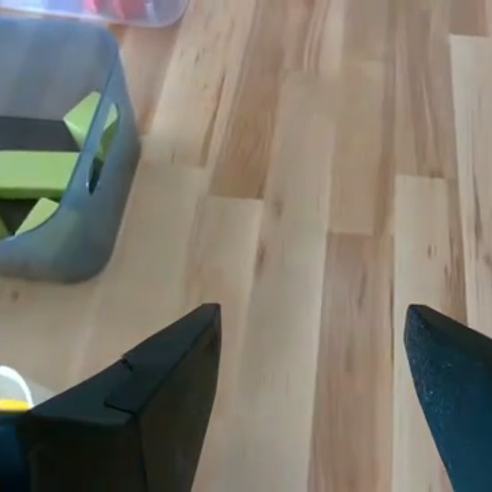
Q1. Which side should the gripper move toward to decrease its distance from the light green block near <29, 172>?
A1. Left

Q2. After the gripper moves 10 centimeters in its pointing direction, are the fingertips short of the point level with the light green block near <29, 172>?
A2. Yes

